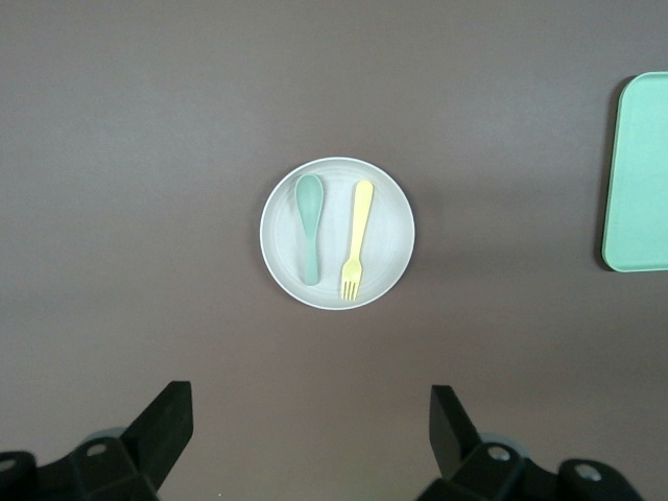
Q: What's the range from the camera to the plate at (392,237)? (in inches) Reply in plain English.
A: The depth of the plate at (392,237) is 21.5 in.
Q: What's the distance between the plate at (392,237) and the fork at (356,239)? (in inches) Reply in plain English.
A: The real-world distance between the plate at (392,237) and the fork at (356,239) is approximately 2.0 in.
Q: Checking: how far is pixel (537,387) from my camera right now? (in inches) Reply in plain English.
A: The range from the camera to pixel (537,387) is 24.1 in.
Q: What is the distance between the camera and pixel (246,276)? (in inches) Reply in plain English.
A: In this image, the depth of pixel (246,276) is roughly 21.7 in.
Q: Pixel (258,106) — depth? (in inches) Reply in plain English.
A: As far as I can tell, pixel (258,106) is 19.9 in from the camera.
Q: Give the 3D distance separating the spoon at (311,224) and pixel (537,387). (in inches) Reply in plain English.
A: The 3D distance between the spoon at (311,224) and pixel (537,387) comes to 16.7 in.
